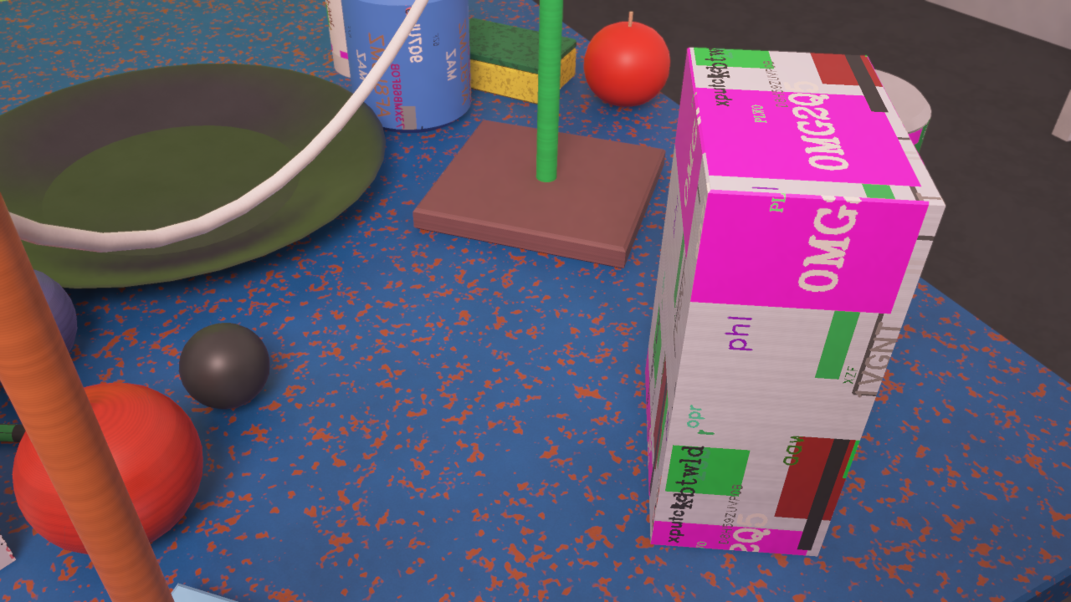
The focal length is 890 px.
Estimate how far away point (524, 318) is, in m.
0.47
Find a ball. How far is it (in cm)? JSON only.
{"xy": [224, 365], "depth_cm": 39.1}
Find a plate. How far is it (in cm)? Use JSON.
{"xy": [181, 165], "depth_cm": 57.9}
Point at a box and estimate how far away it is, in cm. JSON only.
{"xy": [776, 293], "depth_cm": 27.6}
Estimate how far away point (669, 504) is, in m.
0.34
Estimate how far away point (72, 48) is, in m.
0.73
